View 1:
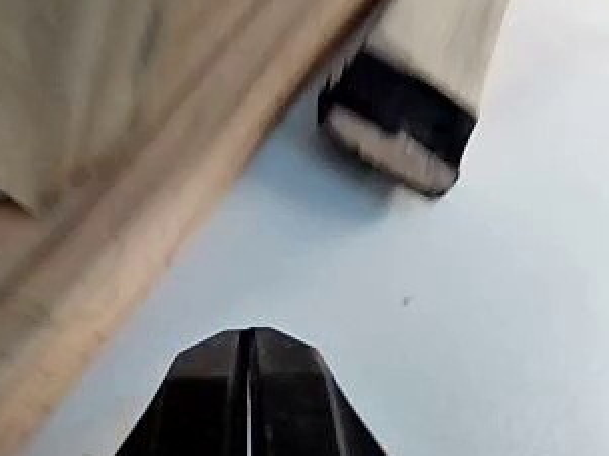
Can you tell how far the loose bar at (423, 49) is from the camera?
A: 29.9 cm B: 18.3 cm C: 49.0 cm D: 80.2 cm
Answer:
B
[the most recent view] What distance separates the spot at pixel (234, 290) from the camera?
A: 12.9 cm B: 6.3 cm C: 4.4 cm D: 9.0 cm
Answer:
A
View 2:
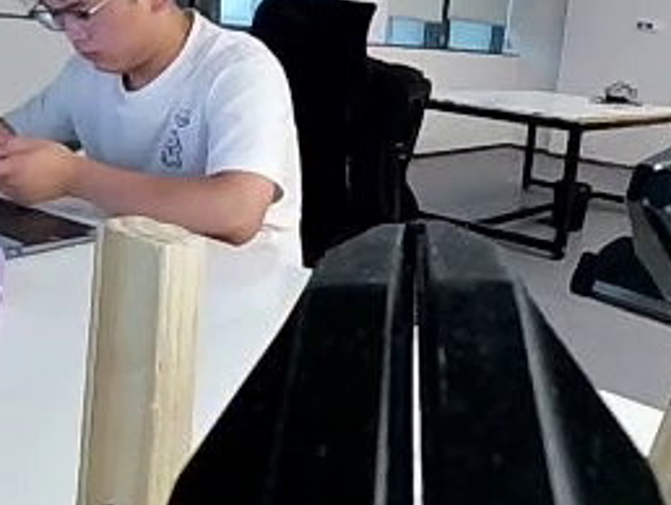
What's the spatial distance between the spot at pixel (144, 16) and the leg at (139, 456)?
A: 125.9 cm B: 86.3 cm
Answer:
B
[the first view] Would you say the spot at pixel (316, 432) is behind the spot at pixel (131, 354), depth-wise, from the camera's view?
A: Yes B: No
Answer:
B
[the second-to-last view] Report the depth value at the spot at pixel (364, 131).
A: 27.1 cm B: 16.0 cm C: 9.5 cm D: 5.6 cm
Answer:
B
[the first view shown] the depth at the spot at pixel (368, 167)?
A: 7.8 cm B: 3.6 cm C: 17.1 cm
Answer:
C
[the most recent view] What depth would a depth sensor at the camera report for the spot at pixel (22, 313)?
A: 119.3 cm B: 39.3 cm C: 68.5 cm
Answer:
C
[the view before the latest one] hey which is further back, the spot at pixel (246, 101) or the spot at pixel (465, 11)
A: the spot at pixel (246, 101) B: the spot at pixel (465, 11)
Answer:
B
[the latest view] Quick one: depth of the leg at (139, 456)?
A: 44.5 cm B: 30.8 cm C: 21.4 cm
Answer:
C
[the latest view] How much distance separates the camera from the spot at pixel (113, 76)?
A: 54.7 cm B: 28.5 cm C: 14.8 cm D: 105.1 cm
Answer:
D
